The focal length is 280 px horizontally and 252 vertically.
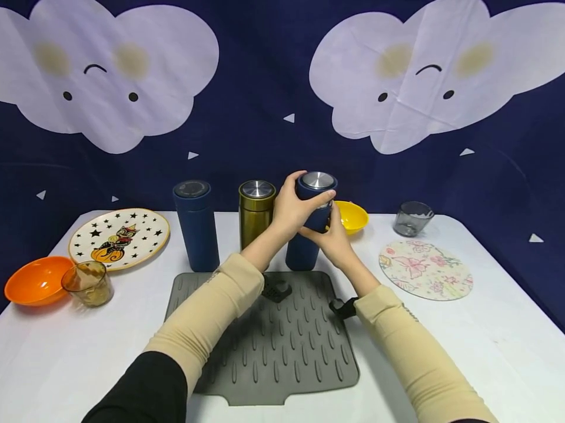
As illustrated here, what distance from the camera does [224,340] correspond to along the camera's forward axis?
454 millimetres

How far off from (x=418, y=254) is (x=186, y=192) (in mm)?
536

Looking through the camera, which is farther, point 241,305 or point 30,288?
point 30,288

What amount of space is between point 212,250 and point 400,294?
383 millimetres

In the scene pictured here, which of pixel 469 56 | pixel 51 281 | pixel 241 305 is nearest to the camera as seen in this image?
pixel 241 305

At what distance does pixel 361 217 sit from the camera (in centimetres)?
67.5

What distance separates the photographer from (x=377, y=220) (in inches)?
29.83

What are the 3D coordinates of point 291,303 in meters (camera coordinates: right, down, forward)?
(0.017, 0.192, 0.528)

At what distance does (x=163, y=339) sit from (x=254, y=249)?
0.527 ft

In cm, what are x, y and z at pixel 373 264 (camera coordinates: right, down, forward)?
(19.5, 12.8, 63.4)

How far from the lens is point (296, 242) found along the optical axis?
22.56 inches

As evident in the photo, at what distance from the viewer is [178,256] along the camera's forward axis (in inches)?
23.06

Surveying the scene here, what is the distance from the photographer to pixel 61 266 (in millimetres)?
495

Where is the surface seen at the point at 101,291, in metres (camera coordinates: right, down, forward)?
(-0.328, 0.163, 0.466)

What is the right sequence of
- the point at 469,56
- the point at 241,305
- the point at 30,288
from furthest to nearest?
the point at 469,56
the point at 30,288
the point at 241,305

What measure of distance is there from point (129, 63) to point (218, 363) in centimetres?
57.9

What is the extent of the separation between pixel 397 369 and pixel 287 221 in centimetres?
25.5

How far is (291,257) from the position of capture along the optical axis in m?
0.586

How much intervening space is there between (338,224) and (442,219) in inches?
17.18

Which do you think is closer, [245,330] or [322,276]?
[245,330]

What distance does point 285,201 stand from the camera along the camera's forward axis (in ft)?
1.421

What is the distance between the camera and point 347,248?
1.563ft

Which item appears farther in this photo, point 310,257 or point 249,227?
point 310,257
